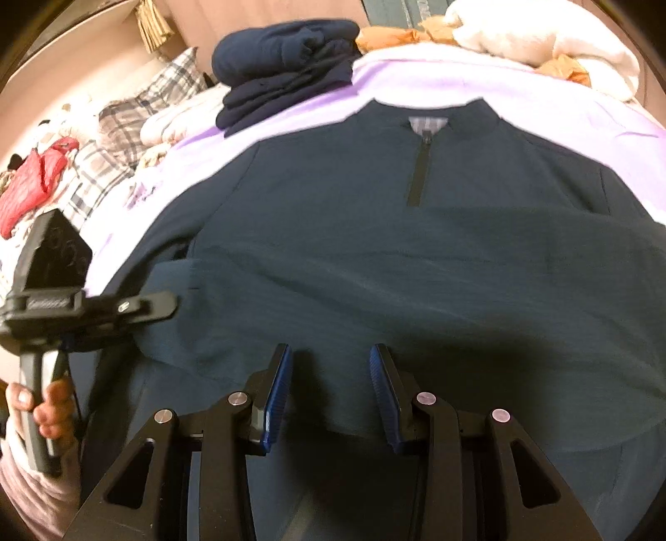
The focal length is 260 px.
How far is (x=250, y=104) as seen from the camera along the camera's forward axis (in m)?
0.406

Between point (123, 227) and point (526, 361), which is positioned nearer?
point (526, 361)

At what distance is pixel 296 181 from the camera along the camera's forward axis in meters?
0.238

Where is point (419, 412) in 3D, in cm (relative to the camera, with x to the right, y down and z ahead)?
(2.9, 4.2, 7.4)

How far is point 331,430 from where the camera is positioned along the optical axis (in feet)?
0.415

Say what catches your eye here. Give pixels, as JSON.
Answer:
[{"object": "bedsheet", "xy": [520, 83]}, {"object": "dark teal zip-neck pullover", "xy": [375, 258]}]

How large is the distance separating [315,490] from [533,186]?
0.908 ft

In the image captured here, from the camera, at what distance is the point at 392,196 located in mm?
196

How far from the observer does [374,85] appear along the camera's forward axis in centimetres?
34.5

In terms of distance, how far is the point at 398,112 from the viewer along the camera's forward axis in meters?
0.274

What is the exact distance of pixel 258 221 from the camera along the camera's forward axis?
0.217 m

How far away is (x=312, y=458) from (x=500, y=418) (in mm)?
103

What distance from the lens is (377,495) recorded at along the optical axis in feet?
0.334

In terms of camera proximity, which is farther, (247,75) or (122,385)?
(247,75)

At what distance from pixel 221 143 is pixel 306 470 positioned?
553 millimetres

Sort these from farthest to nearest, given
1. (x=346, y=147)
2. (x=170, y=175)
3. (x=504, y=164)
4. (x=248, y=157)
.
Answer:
(x=170, y=175), (x=248, y=157), (x=346, y=147), (x=504, y=164)

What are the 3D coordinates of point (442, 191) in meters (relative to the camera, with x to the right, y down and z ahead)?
(0.090, -0.076, 0.186)

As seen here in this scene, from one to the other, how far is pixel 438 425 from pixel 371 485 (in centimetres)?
7.6
